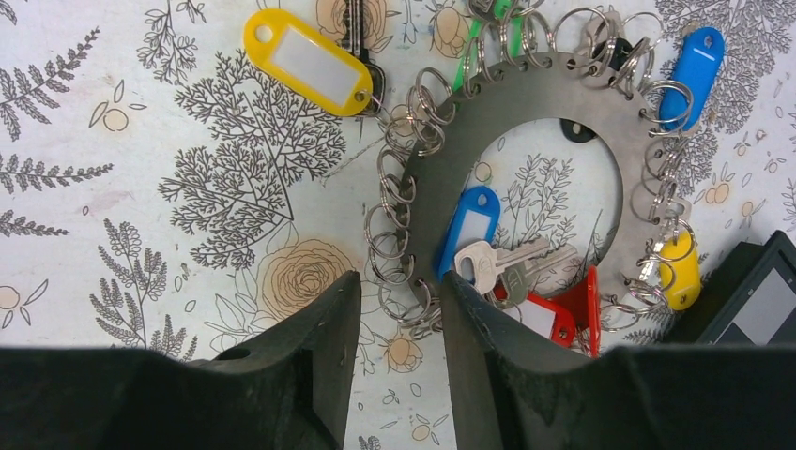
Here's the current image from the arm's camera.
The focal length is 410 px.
**If something is placed just right of the bare silver key at 521,277 in the picture, is it on the side of the bare silver key at 521,277 that faces the blue tag at 697,67?**
yes

**Which direction word would mislead someone about where the bare silver key at 521,277 is relative to the yellow tag at 288,49, left or right?**
left

**If someone who confuses left with right were asked to point at the object on the left here, which would they point at, the blue tag at 697,67 or the yellow tag at 288,49?**
the blue tag

**Treated as a south-up map, would the bare silver key at 521,277 lie to the south of the blue tag at 697,67?**
no

